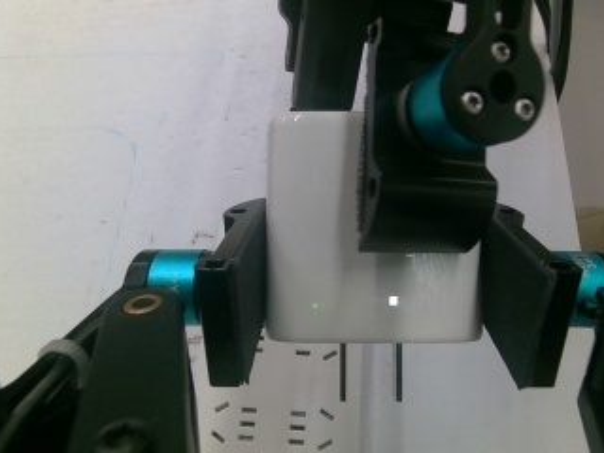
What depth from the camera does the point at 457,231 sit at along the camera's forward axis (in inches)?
3.09

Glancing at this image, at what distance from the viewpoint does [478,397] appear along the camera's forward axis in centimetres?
21.9

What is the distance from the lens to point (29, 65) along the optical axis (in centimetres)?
35.4

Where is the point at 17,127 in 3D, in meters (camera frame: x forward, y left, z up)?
(0.332, 0.219, 0.077)

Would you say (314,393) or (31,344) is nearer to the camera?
(314,393)

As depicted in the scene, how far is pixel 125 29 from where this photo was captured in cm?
35.5

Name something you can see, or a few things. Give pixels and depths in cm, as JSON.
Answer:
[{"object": "white USB charger", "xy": [319, 236], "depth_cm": 9.5}]

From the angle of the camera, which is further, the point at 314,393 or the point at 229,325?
the point at 314,393

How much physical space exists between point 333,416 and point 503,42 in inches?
7.19

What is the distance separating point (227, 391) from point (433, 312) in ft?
0.50

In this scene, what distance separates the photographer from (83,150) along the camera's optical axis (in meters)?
0.32

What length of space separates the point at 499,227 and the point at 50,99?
36.3cm

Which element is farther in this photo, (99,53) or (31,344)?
(99,53)

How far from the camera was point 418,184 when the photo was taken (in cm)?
7.3

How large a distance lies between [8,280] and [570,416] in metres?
0.35

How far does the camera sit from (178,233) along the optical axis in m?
0.28

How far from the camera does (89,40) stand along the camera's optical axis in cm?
35.6

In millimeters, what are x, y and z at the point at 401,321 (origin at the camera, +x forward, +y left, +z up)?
(93, -23, -22)
